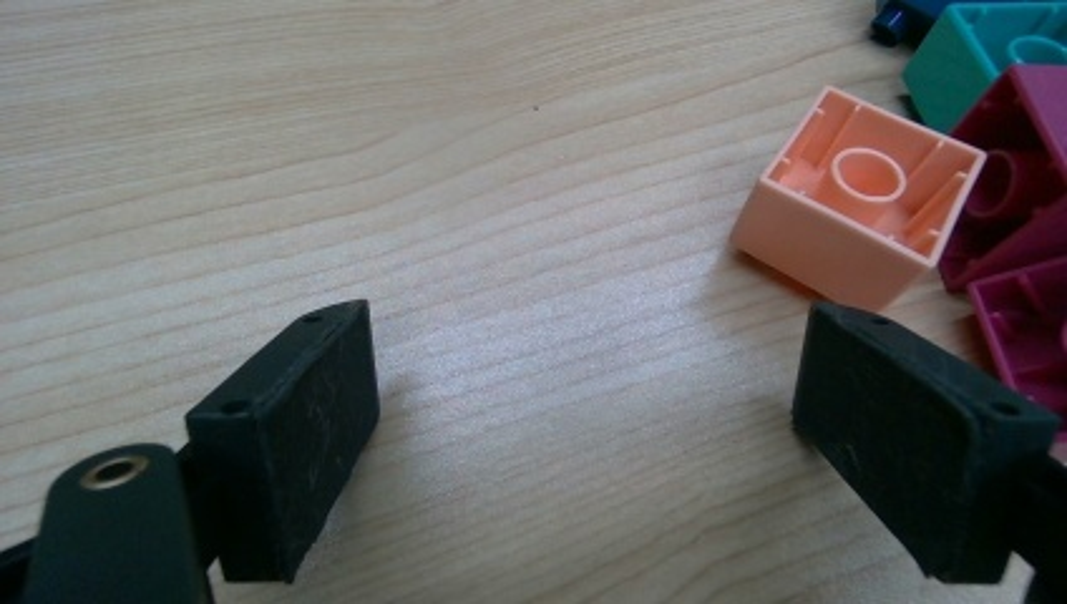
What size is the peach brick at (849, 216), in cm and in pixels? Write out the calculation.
Physical size ≈ 3.6 cm
Edges: (814, 287), (899, 116)
Size in the image = √((899 − 814)² + (287 − 116)²) = 191 px
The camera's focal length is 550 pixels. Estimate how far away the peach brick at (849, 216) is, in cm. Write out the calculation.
Depth = focal length × physical size / size in the image = 550 × 3.6 / 191 = 10.4 cm
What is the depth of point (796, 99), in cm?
14.2
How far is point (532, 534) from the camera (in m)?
0.093
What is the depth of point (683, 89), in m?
0.144
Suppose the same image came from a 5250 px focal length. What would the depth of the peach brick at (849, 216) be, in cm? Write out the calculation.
Depth = focal length × physical size / size in the image = 5250 × 3.6 / 191 = 99.0 cm
